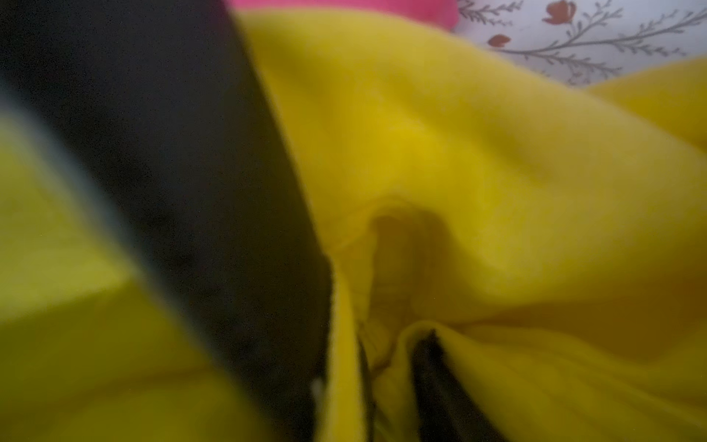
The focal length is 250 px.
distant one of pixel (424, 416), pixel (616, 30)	pixel (616, 30)
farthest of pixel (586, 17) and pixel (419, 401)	pixel (586, 17)
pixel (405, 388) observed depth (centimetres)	7.9
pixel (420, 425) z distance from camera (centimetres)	6.7
